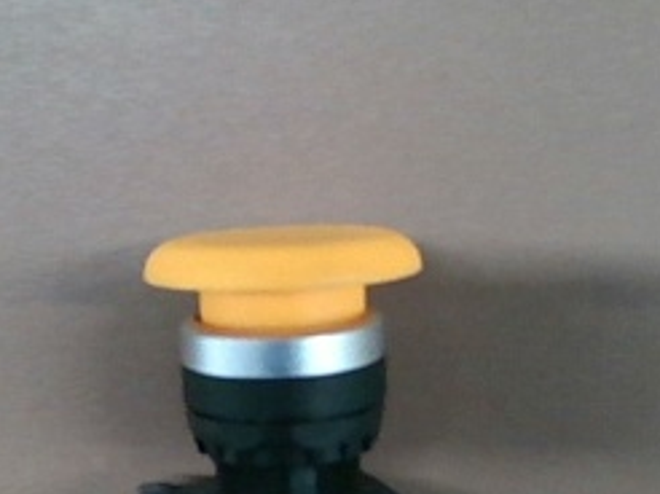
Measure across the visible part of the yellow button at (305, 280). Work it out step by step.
Physical size ~ 3.5 cm
Edge pixels: (146, 280), (395, 280)
Apparent size = 395 - 146 = 249 px
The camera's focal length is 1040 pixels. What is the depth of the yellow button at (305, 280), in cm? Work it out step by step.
Depth = focal length * physical size / apparent size = 1040 * 3.5 / 249 = 14.6 cm
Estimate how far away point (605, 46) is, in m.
0.160
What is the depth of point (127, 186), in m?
0.169
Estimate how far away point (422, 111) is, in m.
0.164
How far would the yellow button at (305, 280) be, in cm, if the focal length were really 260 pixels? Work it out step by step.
Depth = focal length * physical size / apparent size = 260 * 3.5 / 249 = 3.7 cm
